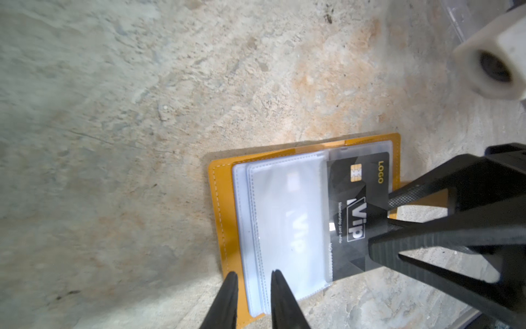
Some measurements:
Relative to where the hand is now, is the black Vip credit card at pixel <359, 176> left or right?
Right.
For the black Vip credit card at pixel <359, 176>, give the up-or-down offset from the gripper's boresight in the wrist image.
1.1 inches up relative to the gripper axis.
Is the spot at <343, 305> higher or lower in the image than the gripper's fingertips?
The spot at <343, 305> is lower in the image.
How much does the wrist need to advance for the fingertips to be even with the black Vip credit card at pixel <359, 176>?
Still 2.1 inches.
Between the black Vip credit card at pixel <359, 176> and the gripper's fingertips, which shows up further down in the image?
The gripper's fingertips are further down in the image.
